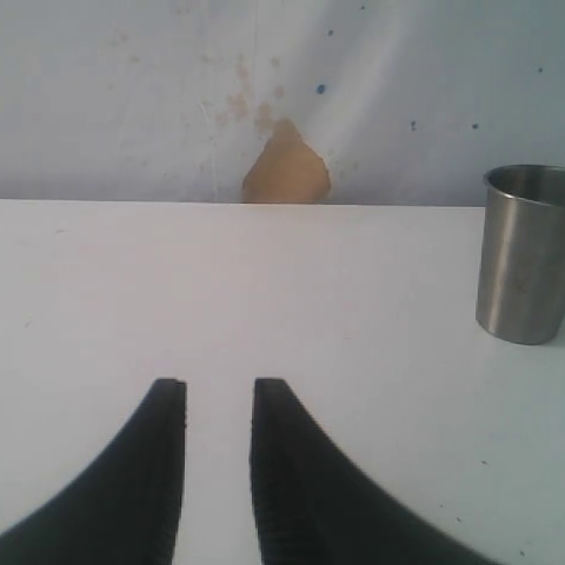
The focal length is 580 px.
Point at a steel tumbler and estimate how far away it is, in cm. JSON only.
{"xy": [527, 252], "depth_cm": 41.4}
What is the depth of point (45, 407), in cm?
39.8
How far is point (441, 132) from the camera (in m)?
0.70
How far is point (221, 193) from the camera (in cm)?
76.2
